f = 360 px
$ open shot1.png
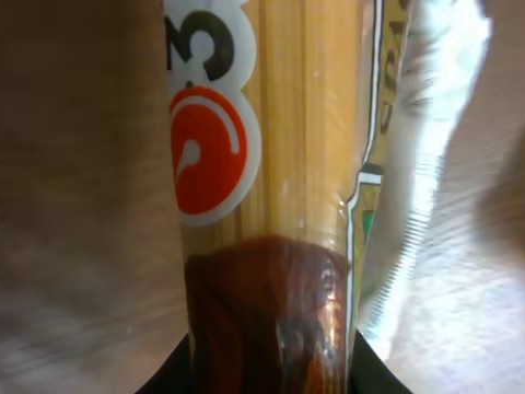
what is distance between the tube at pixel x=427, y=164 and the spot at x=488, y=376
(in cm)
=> approx 17.1 cm
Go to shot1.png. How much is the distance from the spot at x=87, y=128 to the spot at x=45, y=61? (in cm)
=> Looks like 3.6 cm.
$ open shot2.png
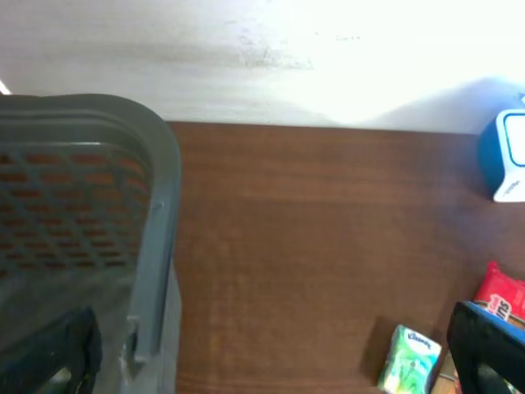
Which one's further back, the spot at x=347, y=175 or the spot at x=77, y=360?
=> The spot at x=347, y=175, I'd say.
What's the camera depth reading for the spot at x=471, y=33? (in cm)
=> Roughly 45.7 cm from the viewpoint.
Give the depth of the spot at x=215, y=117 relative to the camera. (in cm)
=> Maybe 62.1 cm.
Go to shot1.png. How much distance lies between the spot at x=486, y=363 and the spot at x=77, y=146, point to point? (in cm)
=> I get 30.8 cm.
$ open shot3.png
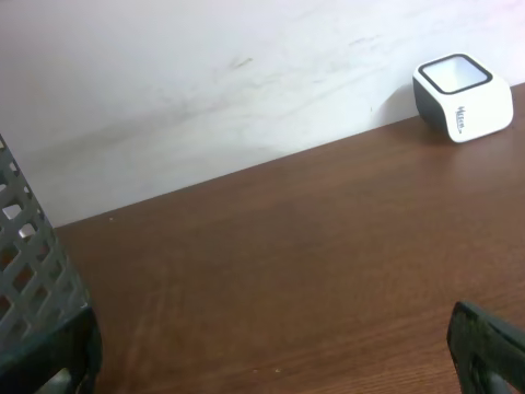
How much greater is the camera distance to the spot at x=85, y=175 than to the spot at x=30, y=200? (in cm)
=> The spot at x=85, y=175 sits 34.2 cm further back.
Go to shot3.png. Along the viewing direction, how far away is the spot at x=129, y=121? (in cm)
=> About 61.0 cm from the camera.
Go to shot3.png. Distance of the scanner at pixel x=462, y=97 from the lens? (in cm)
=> 45.3 cm, roughly.
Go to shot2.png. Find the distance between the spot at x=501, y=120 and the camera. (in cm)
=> I'd estimate 51.5 cm.
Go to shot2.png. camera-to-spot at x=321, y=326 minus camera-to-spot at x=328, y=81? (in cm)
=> I'd say -9.5 cm.
